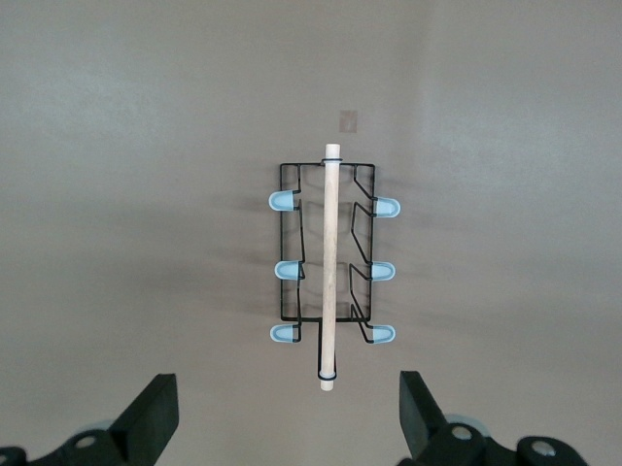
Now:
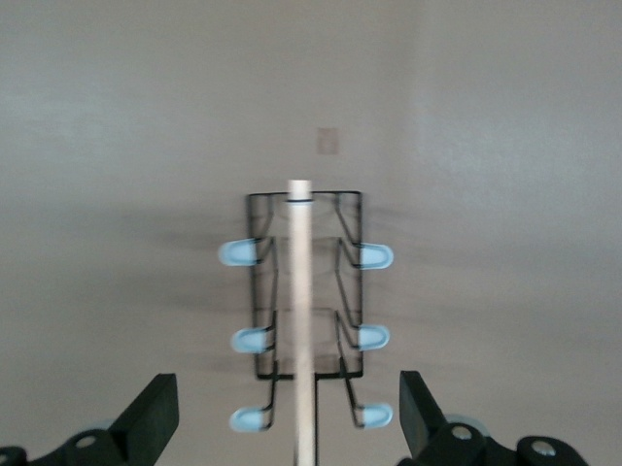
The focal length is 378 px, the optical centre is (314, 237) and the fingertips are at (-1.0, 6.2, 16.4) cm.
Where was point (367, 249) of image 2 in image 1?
[380, 202]
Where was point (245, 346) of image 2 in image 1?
[283, 274]
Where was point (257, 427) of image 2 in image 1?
[290, 338]
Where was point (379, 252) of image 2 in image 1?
[390, 204]
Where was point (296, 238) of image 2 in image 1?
[329, 187]
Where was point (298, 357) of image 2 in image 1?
[324, 294]
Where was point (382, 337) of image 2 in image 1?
[390, 271]
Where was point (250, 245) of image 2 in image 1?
[291, 194]
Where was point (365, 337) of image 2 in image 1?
[376, 271]
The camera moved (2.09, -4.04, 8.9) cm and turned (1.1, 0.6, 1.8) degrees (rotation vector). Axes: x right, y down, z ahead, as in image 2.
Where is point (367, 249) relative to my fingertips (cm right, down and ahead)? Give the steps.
In image 1: (380, 202)
Lens distortion: small
Corrected for the turn = (380, 202) rotated by (-1.1, -0.6, -1.8) degrees = (375, 207)
Shift in y = 207 - 249 = -42 px
Pixels from centre = 207 - 237 = -30 px
Depth = (focal length · move down - pixels from centre · move ahead) / shift = (378 · (-4.04) - (-30) · 8.9) / (-42) = (-1527.12 - (-267)) / (-42) = -1260.12 / (-42) = 30.0 cm
Right of the camera = (x - centre x) · depth / focal length = (367 - 314) · 30.0 / 378 = 4.2 cm
Down from the camera = (y - centre y) · depth / focal length = (249 - 237) · 30.0 / 378 = 1.0 cm
Offset = (right, down, depth) - fingertips = (4.2, 1.0, 30.0) - (-1.0, 6.2, 16.4) = (5.2, -5.2, 13.6) cm
Would the fingertips close on that exact spot? no
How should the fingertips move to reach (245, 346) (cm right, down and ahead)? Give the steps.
In image 1: (283, 274)
Lens distortion: small
Corrected for the turn = (283, 274) rotated by (-1.1, -0.6, -1.8) degrees = (280, 282)
Shift in y = 282 - 346 = -64 px
Pixels from centre = 282 - 237 = 45 px
Depth = (focal length · move down - pixels from centre · move ahead) / shift = (378 · (-4.04) - 45 · 8.9) / (-64) = (-1527.12 - 400.5) / (-64) = -1927.62 / (-64) = 30.1 cm
Right of the camera = (x - centre x) · depth / focal length = (245 - 314) · 30.1 / 378 = -5.5 cm
Down from the camera = (y - centre y) · depth / focal length = (346 - 237) · 30.1 / 378 = 8.7 cm
Offset = (right, down, depth) - fingertips = (-5.5, 8.7, 30.1) - (-1.0, 6.2, 16.4) = (-4.5, 2.5, 13.7) cm
Would the fingertips close on that exact spot? no
